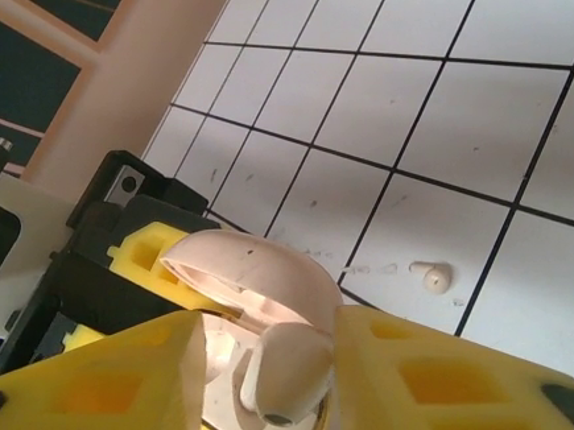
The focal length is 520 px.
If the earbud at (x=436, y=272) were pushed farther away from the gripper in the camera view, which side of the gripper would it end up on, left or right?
right
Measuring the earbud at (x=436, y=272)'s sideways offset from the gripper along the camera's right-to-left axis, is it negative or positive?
negative
